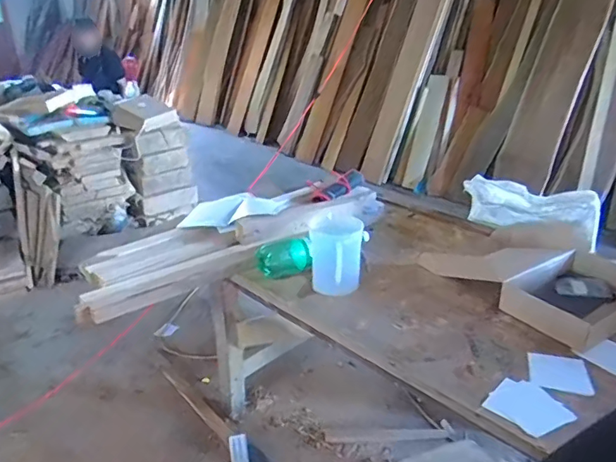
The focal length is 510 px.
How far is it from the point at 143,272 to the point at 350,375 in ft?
2.906

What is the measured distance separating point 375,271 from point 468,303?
272 millimetres

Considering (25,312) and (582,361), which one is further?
(25,312)

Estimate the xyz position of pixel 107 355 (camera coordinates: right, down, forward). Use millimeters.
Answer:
(-815, 504, 2053)

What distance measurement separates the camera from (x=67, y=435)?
64.51 inches

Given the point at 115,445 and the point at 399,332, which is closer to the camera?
the point at 399,332

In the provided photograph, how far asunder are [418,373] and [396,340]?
0.351 feet

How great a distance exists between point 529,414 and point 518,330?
0.884ft

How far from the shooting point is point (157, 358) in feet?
6.724

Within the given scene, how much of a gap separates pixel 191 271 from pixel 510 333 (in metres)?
0.802

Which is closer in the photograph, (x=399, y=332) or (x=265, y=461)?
(x=399, y=332)

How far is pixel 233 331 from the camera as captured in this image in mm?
1610

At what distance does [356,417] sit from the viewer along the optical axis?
67.60 inches

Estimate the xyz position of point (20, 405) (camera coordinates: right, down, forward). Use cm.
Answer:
(-104.2, 63.2, 183.4)

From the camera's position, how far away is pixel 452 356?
1007 millimetres

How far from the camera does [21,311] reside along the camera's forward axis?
2.497m

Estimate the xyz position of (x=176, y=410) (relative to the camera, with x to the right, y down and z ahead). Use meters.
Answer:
(-0.465, 0.632, 1.782)

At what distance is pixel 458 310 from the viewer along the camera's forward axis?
117.8 centimetres

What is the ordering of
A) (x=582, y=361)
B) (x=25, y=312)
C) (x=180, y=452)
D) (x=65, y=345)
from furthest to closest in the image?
(x=25, y=312), (x=65, y=345), (x=180, y=452), (x=582, y=361)

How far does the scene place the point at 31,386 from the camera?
1.923 metres

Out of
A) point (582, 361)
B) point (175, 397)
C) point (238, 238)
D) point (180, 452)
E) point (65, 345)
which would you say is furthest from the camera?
point (65, 345)

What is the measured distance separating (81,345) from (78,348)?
1.4 centimetres

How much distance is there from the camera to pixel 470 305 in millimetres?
1192
